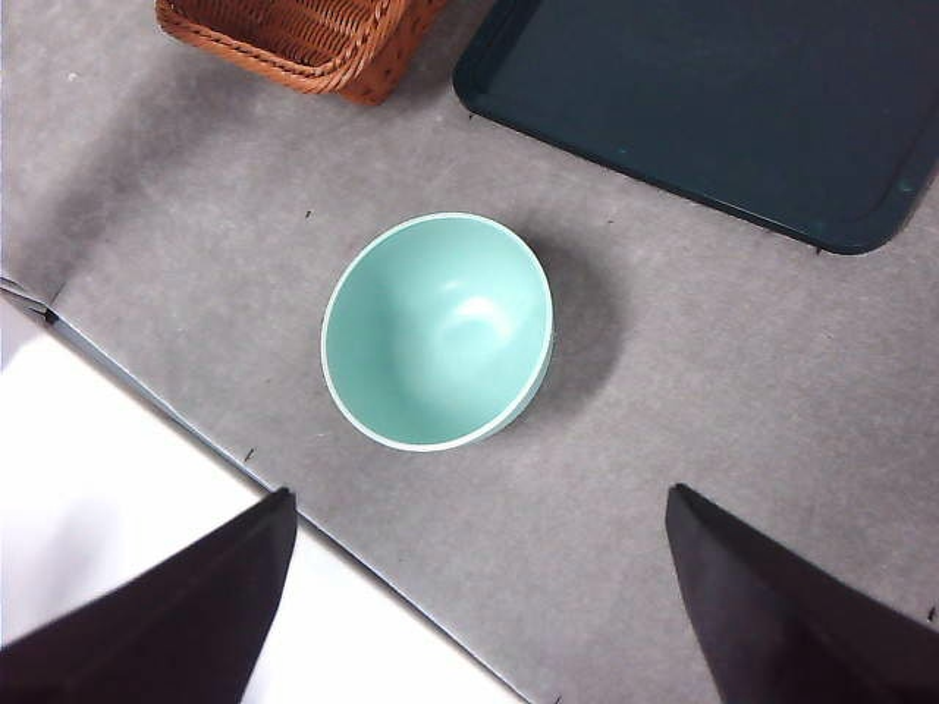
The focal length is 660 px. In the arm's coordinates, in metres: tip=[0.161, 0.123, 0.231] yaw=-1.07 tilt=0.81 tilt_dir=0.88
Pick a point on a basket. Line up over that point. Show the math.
Basket: pixel (373, 33)
Going straight down, the gripper lands at: (644, 566)
Offset right in the picture ~ -0.116 m
Offset up in the picture ~ 0.282 m
Picture right, in the arm's axes = (cos(yaw), sin(yaw)) = (cos(-1.07), sin(-1.07)) = (0.480, -0.877)
Picture up, in the arm's axes = (-sin(yaw), cos(yaw)) = (0.877, 0.480)
Move = offset right * picture right + offset up * picture up = -0.116 * (0.480, -0.877) + 0.282 * (0.877, 0.480) = (0.192, 0.237) m
New position = tip + move = (0.161, 0.123) + (0.192, 0.237) = (0.353, 0.360) m
Distance to move = sqrt(0.192**2 + 0.237**2) = 0.305 m
Lined up before moving (within 0.02 m)? 0.305 >= 0.02, so no
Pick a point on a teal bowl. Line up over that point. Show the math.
Teal bowl: pixel (437, 321)
Going straight down, the gripper lands at: (644, 566)
Offset right in the picture ~ -0.103 m
Offset up in the picture ~ 0.131 m
Picture right, in the arm's axes = (cos(yaw), sin(yaw)) = (cos(-1.07), sin(-1.07)) = (0.480, -0.877)
Picture up, in the arm's axes = (-sin(yaw), cos(yaw)) = (0.877, 0.480)
Move = offset right * picture right + offset up * picture up = -0.103 * (0.480, -0.877) + 0.131 * (0.877, 0.480) = (0.065, 0.153) m
New position = tip + move = (0.161, 0.123) + (0.065, 0.153) = (0.226, 0.276) m
Distance to move = sqrt(0.065**2 + 0.153**2) = 0.166 m
Lined up before moving (within 0.02 m)? 0.166 >= 0.02, so no
